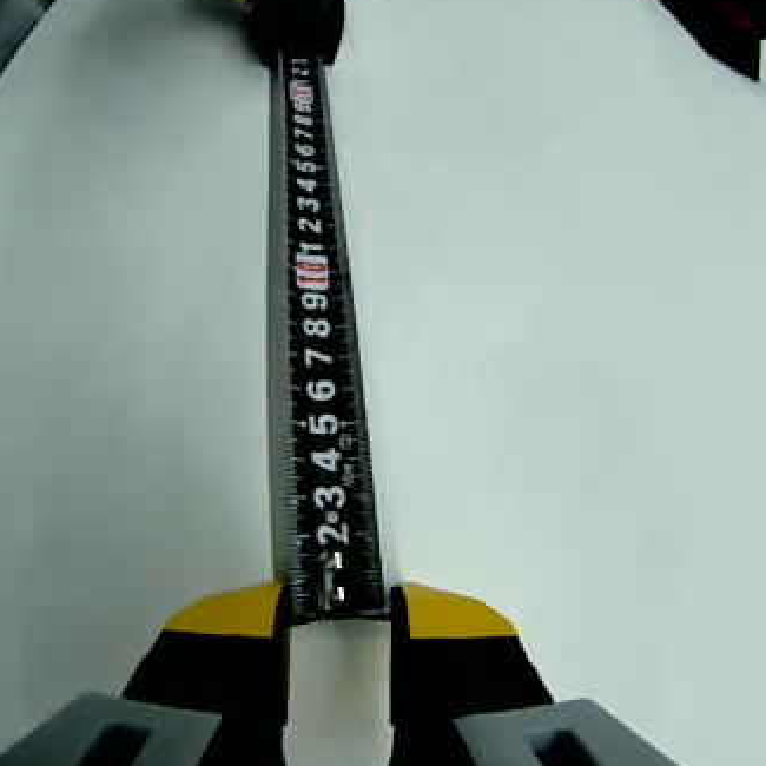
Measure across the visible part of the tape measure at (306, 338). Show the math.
Actual span ~ 2.5 cm
Opposite edges: (271, 342), (353, 333)
Span in pixels = sqrt((353 - 271)**2 + (342 - 333)**2) = 82 px
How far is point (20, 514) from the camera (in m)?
0.126
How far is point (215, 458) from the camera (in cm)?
13.9
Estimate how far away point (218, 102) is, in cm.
20.3
